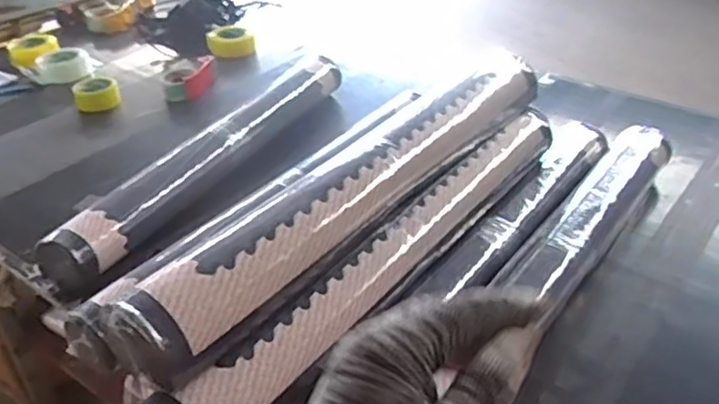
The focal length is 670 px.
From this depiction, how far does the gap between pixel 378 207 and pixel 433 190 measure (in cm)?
11.6

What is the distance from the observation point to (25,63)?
1.880 meters

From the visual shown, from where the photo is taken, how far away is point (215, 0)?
2.070 m

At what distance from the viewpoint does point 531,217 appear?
1.043 metres

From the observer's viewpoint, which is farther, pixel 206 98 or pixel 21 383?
pixel 21 383

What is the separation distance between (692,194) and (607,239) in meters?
0.245

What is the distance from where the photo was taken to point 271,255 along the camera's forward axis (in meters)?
0.734

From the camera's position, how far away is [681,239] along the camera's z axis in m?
1.135

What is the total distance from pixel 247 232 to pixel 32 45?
1565 mm

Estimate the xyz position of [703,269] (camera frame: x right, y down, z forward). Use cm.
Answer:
(55.4, 10.9, 107.7)

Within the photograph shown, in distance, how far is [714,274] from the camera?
1063 mm

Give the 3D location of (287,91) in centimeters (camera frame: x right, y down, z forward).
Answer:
(-16.4, -25.0, 151.0)

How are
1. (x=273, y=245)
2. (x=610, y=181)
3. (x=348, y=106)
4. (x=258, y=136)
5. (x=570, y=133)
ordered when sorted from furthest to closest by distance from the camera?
(x=348, y=106)
(x=570, y=133)
(x=258, y=136)
(x=610, y=181)
(x=273, y=245)

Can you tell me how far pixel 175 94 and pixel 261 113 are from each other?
13.89 inches

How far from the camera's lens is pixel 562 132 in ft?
4.909

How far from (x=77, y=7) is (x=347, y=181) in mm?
1824

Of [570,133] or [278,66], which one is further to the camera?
[278,66]

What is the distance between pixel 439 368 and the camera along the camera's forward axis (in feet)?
0.905

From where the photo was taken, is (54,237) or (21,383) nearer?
(54,237)

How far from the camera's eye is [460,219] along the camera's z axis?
38.28 inches

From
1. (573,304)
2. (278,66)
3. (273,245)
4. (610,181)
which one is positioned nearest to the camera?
(273,245)

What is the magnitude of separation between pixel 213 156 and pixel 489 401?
1047 millimetres

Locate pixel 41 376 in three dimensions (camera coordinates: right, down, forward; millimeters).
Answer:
(-893, 489, 1876)
